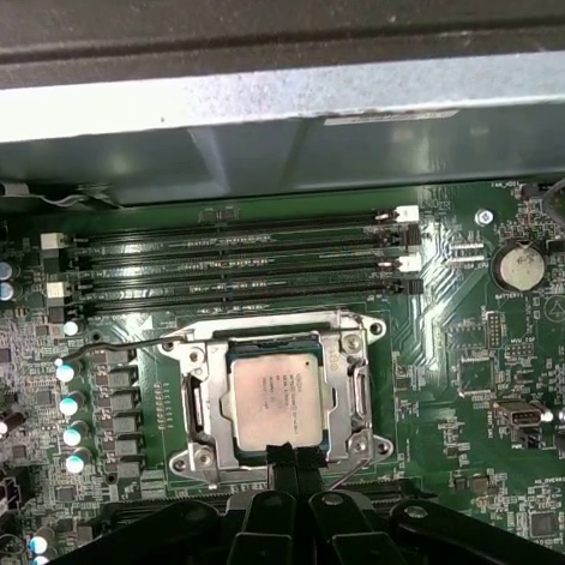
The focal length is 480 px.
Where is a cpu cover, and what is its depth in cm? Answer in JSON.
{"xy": [362, 396], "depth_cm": 21.1}
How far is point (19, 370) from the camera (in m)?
0.214
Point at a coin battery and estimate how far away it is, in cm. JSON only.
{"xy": [516, 268], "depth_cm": 20.9}
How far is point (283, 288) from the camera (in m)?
0.212
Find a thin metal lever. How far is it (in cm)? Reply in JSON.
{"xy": [115, 346], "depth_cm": 20.9}
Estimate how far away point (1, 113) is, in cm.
6.2
